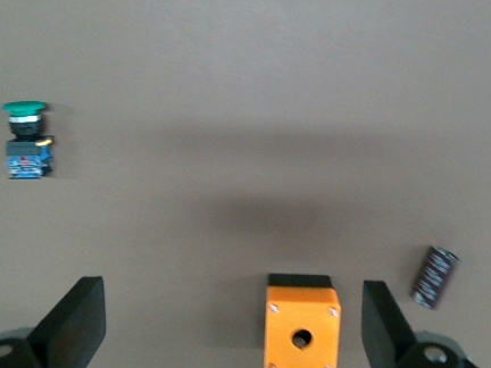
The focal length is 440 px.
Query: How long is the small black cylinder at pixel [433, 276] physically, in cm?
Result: 6.6 cm
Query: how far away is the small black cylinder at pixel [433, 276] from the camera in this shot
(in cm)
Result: 47.1 cm
